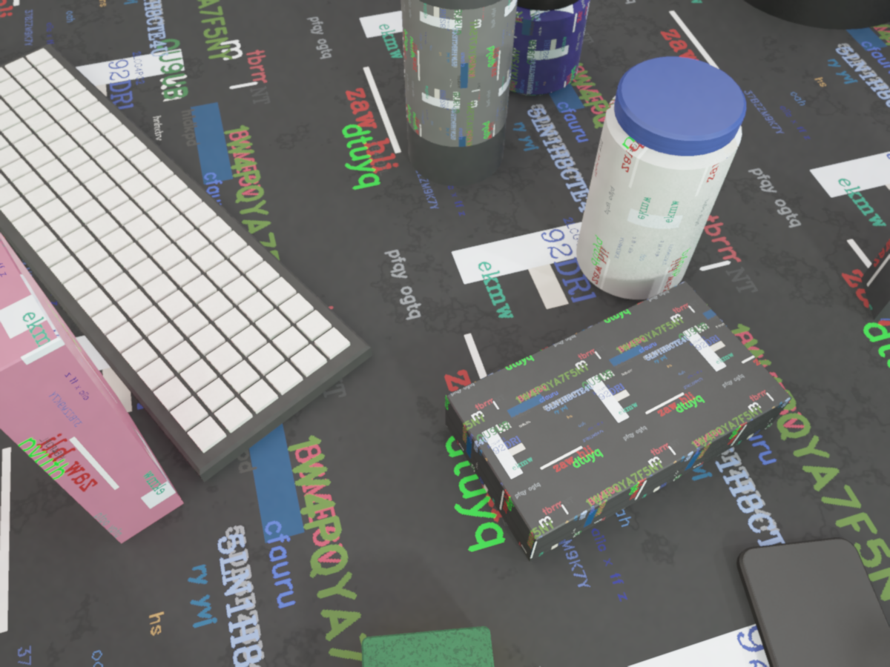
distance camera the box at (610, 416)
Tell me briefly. Approximately 43.9 centimetres.
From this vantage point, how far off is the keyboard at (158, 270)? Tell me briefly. Around 52.4 centimetres.
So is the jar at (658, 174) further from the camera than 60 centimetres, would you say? No
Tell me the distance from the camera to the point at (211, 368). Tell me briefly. 48.3 centimetres, roughly.
